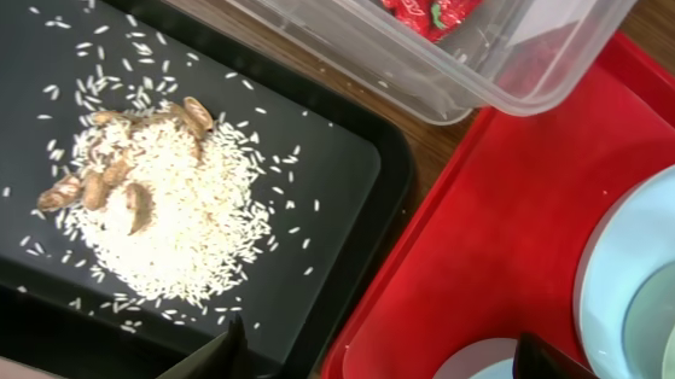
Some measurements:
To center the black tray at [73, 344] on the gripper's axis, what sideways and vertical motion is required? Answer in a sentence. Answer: Move the gripper 16.7 cm left and 8.3 cm down.
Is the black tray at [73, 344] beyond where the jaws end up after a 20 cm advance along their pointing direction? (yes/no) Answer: no
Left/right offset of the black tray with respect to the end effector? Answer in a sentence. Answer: I'd say 16.7 cm left.
